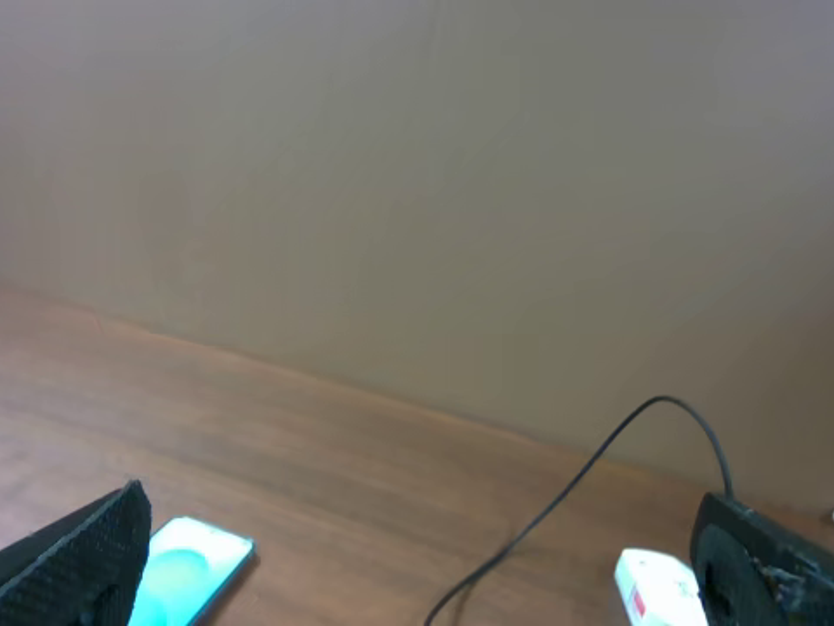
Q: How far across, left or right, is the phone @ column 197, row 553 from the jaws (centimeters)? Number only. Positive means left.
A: +15.4
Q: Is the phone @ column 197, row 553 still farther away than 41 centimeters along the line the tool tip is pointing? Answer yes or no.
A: no
